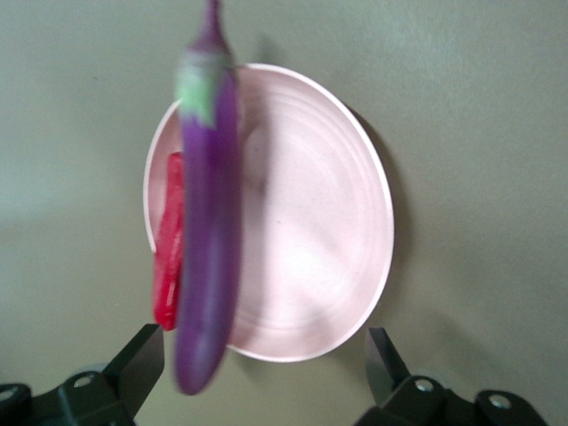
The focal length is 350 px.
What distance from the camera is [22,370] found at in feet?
1.684

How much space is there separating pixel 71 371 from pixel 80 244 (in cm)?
18.4

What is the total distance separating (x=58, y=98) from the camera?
355 mm

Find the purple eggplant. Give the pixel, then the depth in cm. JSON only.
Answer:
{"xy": [209, 230], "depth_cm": 20.5}

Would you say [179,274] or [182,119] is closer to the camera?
[182,119]

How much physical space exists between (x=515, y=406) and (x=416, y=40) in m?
0.172

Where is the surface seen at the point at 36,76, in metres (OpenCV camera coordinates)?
(-0.269, -0.151, 0.368)

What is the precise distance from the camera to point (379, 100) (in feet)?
0.648

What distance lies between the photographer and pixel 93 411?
0.280 ft

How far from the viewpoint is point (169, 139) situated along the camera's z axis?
10.09 inches

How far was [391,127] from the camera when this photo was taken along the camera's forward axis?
197 millimetres

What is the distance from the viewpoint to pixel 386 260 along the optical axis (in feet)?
0.610

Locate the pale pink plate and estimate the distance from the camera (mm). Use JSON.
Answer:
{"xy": [311, 223], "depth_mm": 227}

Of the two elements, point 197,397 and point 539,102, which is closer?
point 539,102

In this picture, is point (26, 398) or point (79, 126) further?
point (79, 126)

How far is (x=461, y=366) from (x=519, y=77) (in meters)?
0.158

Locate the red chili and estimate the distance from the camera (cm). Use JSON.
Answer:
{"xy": [168, 257], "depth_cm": 24.6}

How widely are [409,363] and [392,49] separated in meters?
0.188

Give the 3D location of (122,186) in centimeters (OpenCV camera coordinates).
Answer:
(-15.7, -2.9, 32.7)

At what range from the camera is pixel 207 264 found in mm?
210
